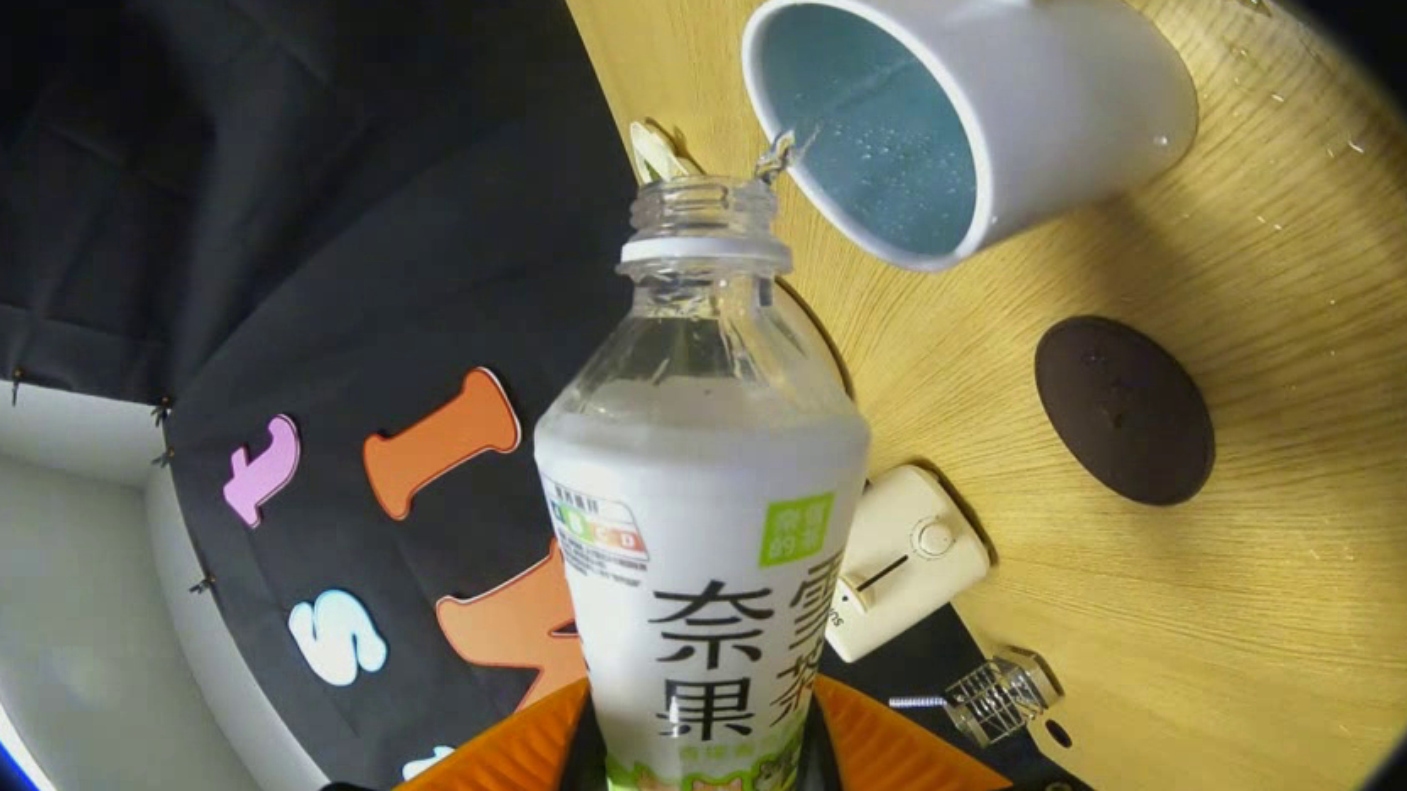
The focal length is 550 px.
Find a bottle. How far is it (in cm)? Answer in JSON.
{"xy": [699, 441], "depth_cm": 7.8}
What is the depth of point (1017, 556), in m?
0.390
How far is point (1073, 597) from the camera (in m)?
0.333
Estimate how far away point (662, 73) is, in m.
0.402
